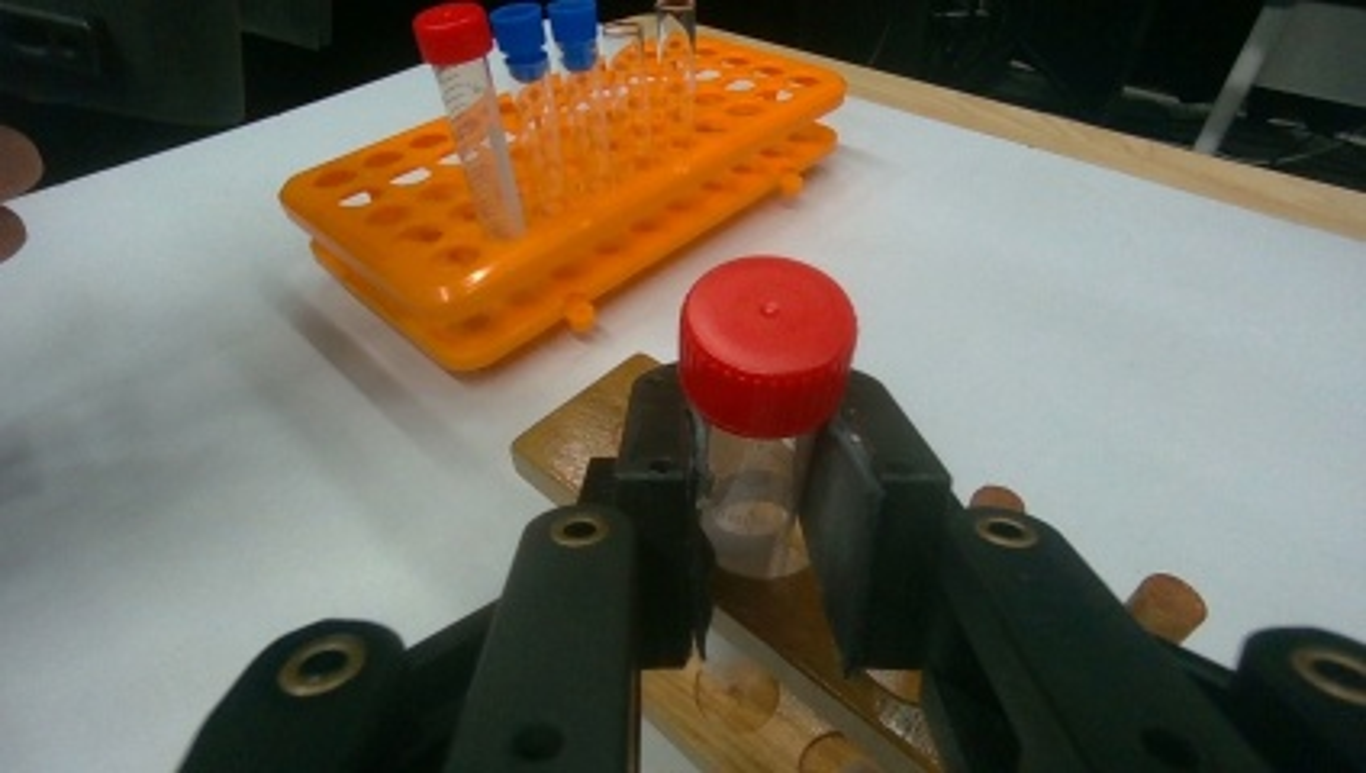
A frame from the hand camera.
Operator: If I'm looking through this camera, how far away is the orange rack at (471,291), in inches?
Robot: 9.2in
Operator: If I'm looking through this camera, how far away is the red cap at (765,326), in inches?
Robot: 2.6in
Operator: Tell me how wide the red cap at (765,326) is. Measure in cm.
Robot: 1.6cm
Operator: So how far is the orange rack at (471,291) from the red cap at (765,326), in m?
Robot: 0.188m
